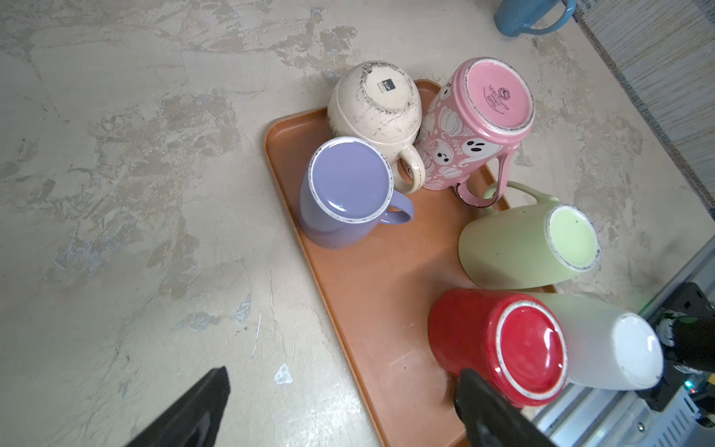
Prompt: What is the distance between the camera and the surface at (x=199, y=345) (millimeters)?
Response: 234

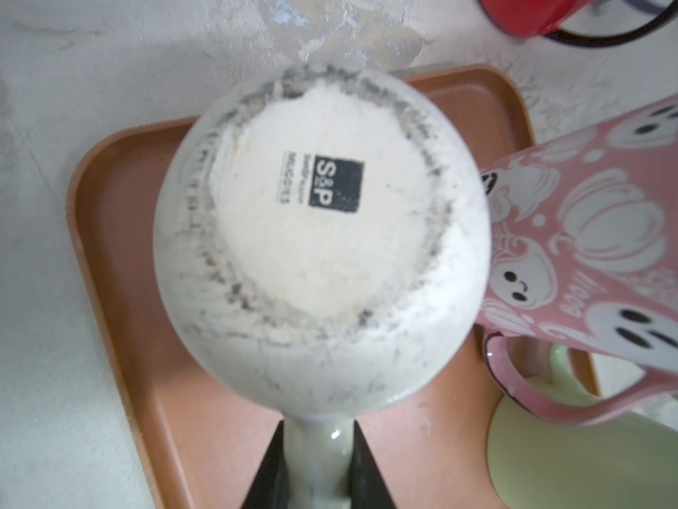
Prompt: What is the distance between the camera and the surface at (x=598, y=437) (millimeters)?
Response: 155

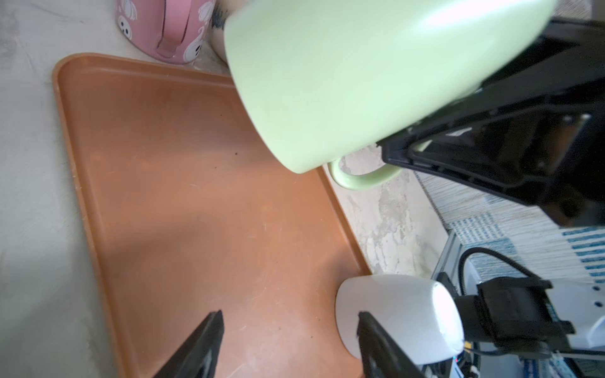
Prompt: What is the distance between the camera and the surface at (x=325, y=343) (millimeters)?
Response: 224

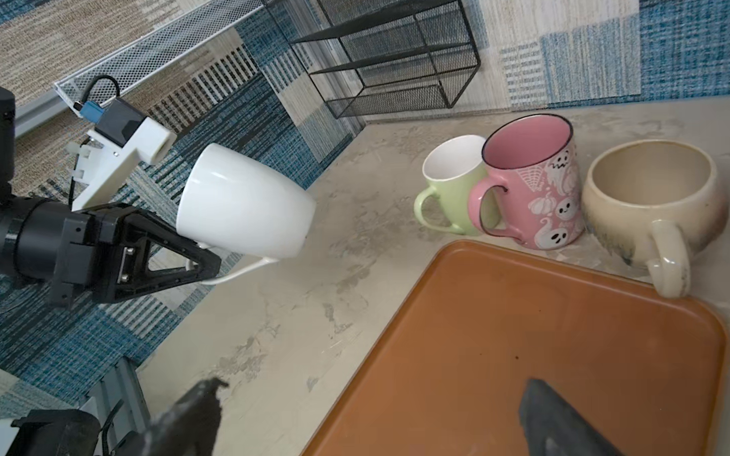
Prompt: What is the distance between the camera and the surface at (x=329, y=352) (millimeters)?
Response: 439

